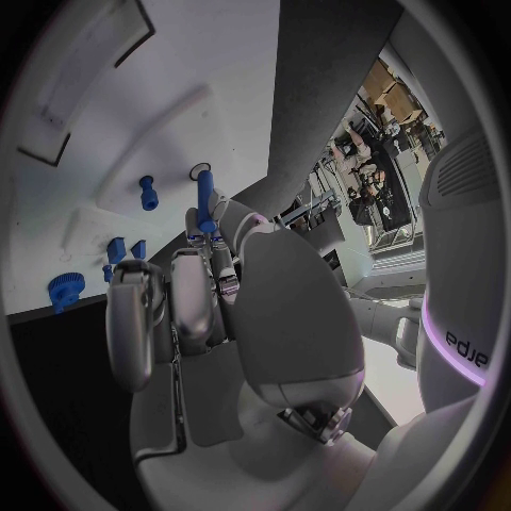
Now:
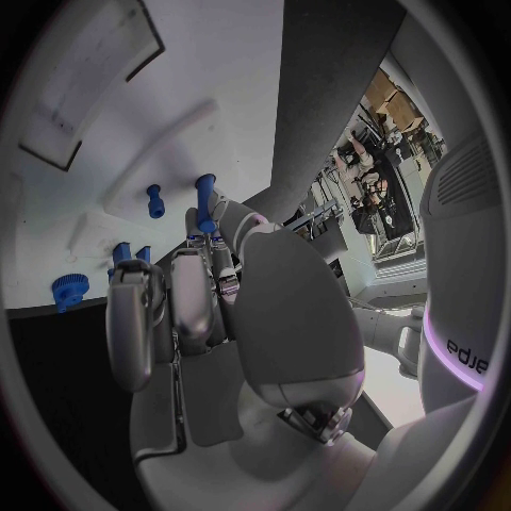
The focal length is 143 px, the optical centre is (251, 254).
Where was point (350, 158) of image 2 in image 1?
[348, 148]
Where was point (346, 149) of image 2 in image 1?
[344, 140]
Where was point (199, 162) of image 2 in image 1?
[193, 150]
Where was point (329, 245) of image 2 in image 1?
[326, 236]
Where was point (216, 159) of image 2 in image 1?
[211, 147]
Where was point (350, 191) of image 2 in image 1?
[347, 181]
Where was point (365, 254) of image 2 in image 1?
[362, 245]
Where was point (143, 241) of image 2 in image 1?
[137, 235]
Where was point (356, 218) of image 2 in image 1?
[353, 209]
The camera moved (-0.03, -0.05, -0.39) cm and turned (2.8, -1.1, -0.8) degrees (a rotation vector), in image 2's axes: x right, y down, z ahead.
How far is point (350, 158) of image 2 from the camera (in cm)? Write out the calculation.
In image 1: (348, 148)
Lens distortion: too large to triangulate
Depth by eye ≈ 217.5 cm
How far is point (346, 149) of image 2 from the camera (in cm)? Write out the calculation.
In image 1: (344, 140)
Lens distortion: too large to triangulate
Depth by eye ≈ 215.8 cm
